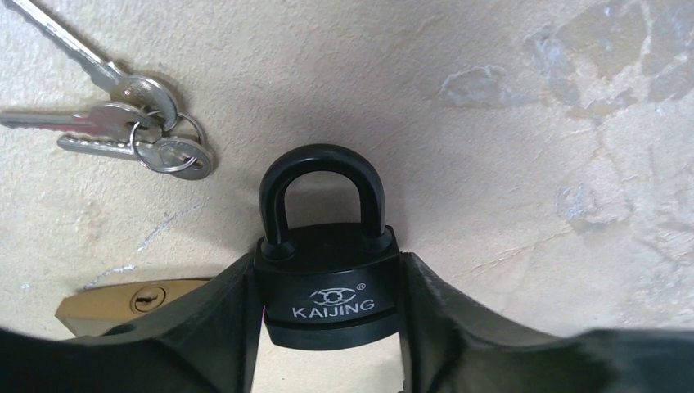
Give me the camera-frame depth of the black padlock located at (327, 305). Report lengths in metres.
0.123 m
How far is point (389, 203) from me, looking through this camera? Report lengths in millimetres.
137 mm
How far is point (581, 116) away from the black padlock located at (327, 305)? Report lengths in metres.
0.111 m
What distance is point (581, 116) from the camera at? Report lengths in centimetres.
12.2 cm
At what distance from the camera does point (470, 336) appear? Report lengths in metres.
0.064 m
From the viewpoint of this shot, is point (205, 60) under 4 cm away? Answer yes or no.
No
